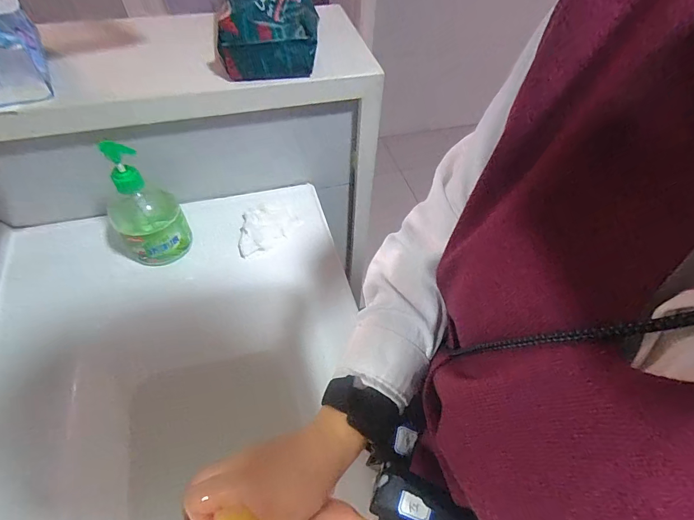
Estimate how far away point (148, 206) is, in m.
0.438
